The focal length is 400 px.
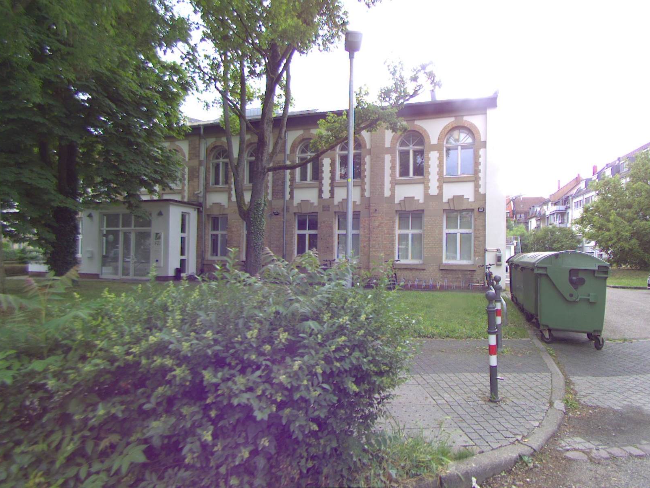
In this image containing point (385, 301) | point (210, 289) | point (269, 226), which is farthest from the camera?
point (269, 226)

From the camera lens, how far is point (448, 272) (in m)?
16.9

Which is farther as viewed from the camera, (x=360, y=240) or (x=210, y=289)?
(x=360, y=240)

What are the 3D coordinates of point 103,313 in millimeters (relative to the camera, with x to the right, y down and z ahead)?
(-4358, 1324, 8198)

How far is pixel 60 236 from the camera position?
47.7ft

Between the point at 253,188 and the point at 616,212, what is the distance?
26.7 metres

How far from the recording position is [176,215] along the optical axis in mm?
20150

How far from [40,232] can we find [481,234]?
1535cm

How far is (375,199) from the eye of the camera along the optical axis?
1798cm

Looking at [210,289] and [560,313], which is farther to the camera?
[210,289]

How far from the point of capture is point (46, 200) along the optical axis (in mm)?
12146

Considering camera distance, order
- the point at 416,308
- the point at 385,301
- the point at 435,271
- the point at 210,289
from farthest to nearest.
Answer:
the point at 435,271 > the point at 210,289 > the point at 385,301 > the point at 416,308

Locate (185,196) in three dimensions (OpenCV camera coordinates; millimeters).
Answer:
(-7348, -2399, 21663)

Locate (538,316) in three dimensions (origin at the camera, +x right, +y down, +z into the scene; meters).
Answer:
(3.46, 1.13, 6.25)

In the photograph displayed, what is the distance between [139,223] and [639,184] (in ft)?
99.1

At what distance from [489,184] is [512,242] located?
221 feet

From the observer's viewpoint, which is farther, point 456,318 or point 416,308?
point 416,308

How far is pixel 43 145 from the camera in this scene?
1532 centimetres

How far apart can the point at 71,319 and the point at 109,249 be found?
1739 cm

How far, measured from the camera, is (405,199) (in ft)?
57.5

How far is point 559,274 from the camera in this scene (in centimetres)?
602

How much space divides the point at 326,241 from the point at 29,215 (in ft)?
36.6

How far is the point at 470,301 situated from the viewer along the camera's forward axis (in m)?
9.47
